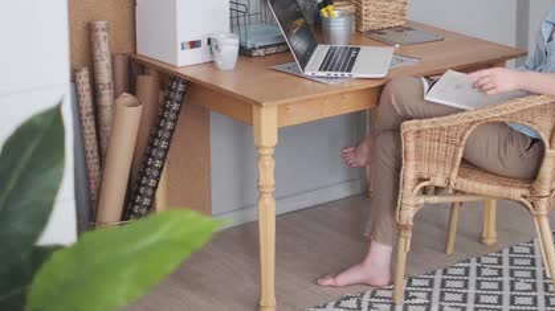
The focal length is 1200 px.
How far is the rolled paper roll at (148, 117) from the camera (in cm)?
333.6
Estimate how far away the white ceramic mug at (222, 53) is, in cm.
318.4
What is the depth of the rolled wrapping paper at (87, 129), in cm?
326.8
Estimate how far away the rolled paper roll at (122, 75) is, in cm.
333.6
